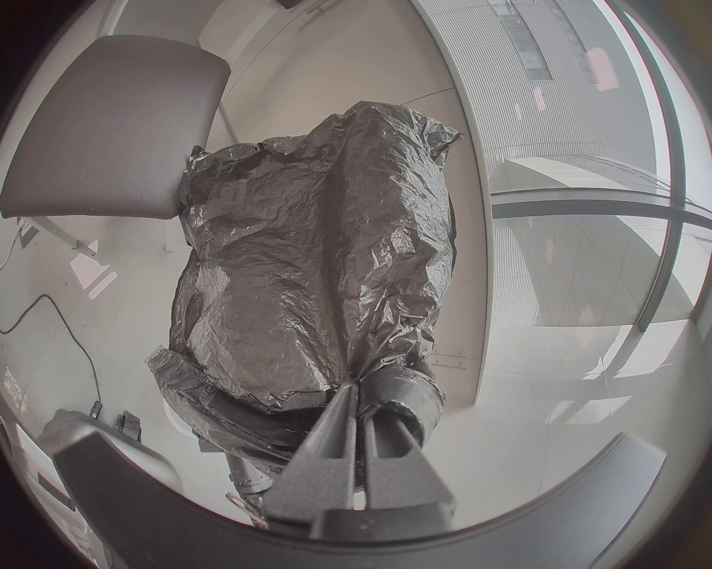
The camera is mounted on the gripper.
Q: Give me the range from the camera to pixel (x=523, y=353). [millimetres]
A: 889
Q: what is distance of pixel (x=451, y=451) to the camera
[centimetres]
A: 66.7
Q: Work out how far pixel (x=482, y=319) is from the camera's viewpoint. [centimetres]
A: 51.9
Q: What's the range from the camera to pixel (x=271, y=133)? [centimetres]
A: 45.9
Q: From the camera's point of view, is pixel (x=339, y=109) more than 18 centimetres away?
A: yes
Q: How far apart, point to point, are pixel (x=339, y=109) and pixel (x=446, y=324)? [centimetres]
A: 69.2
